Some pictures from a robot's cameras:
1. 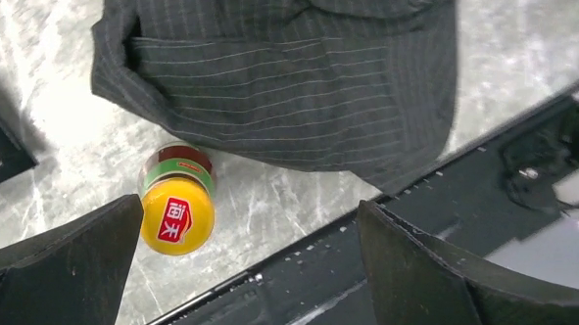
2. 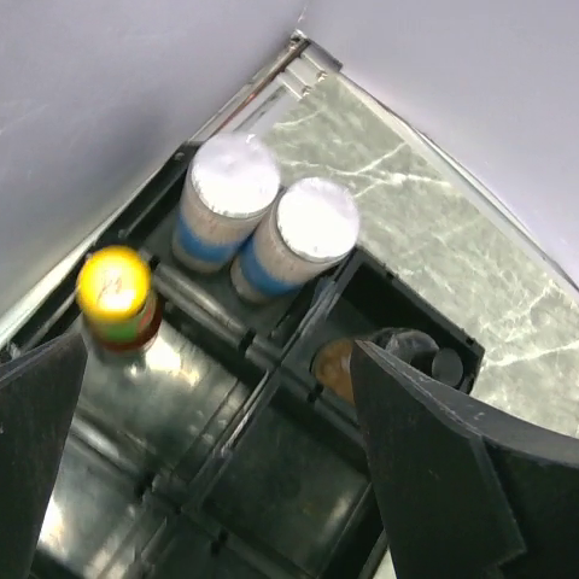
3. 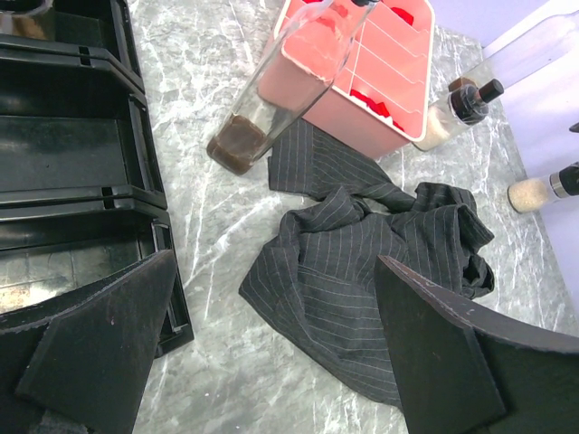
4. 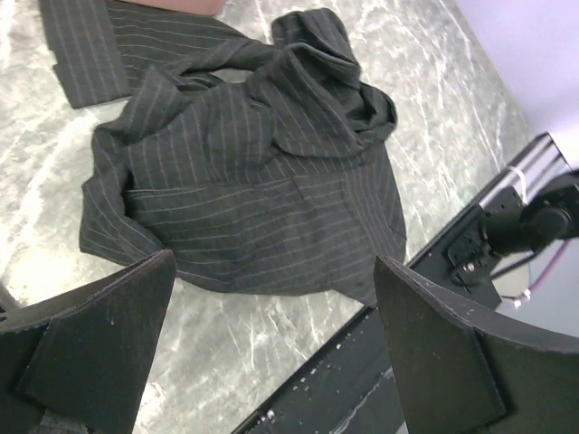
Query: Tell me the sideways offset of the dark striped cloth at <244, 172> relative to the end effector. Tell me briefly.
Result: Should be 1.5 inches left.
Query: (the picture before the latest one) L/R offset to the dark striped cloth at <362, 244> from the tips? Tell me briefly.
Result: Probably 3.4 inches right.
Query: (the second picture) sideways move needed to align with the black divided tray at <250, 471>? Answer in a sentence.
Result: I'd say 0.7 inches right.
